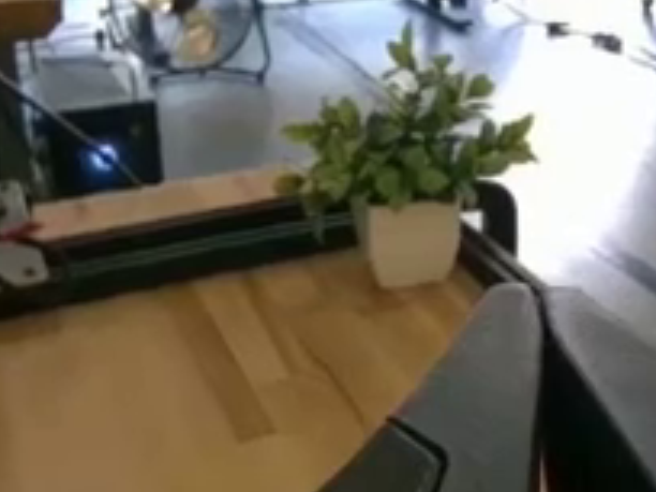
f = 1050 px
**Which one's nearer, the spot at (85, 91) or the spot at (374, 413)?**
The spot at (374, 413)

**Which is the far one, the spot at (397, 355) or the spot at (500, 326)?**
The spot at (397, 355)

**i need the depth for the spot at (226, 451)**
59.1 centimetres

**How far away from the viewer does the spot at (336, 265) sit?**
78.6 centimetres

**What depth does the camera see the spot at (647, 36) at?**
431.9 centimetres

